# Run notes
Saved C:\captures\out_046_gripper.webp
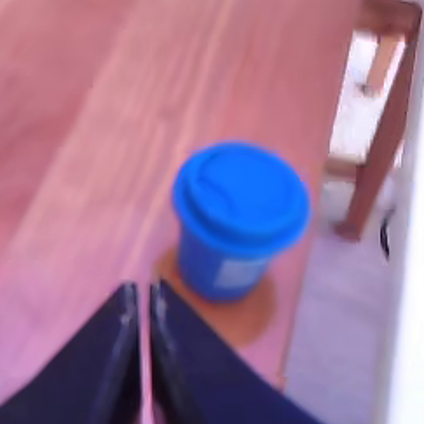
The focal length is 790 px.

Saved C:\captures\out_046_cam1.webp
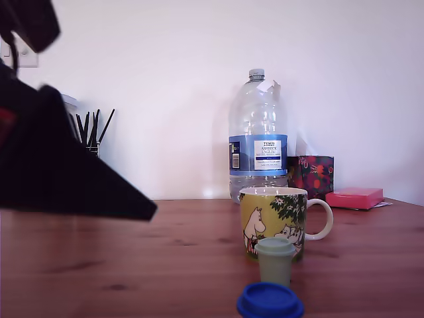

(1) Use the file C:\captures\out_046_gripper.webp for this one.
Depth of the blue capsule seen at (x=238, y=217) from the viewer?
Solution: Around 20.2 centimeters
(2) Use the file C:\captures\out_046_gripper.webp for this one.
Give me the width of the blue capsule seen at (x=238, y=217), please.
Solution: Around 3.4 centimeters
